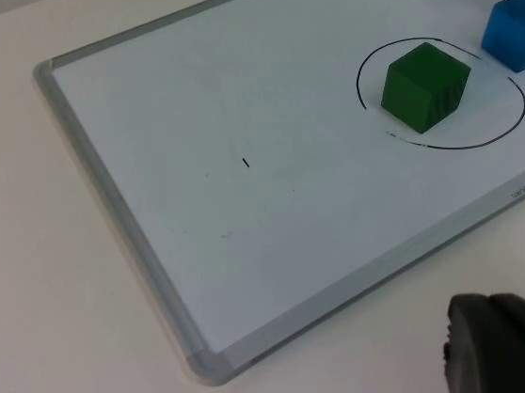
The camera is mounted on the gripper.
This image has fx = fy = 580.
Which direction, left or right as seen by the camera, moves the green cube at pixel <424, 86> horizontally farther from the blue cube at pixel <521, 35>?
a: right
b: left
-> b
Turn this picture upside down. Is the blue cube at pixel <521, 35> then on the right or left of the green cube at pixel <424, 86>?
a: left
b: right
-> a
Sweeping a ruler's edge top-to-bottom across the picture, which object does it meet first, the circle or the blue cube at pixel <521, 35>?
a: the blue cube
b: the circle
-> a
